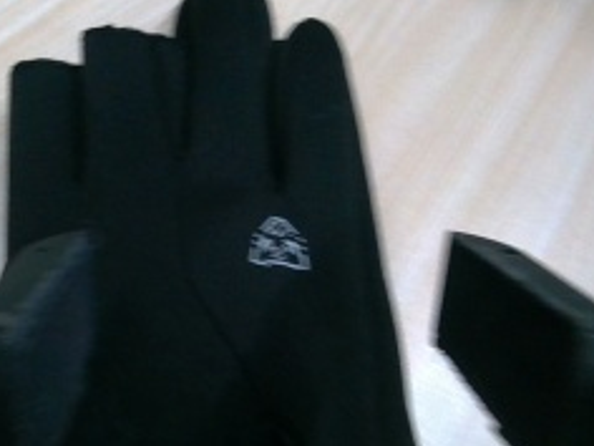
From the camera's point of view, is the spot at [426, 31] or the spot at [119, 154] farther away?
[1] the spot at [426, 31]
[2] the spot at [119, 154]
1
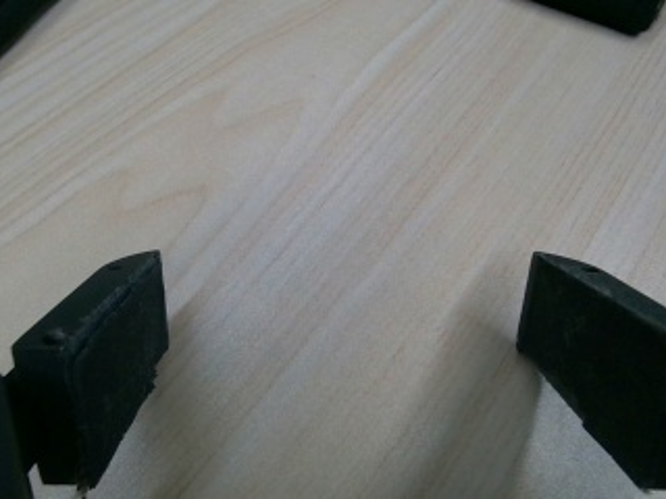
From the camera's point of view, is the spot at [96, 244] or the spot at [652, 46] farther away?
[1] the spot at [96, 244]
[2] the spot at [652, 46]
2
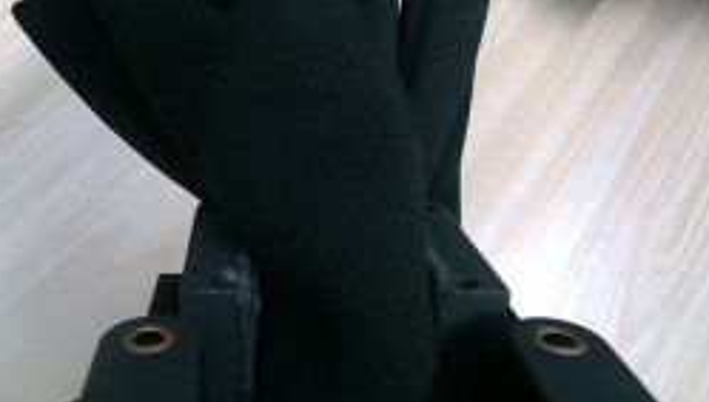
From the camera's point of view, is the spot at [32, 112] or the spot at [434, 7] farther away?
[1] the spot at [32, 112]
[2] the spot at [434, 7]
1
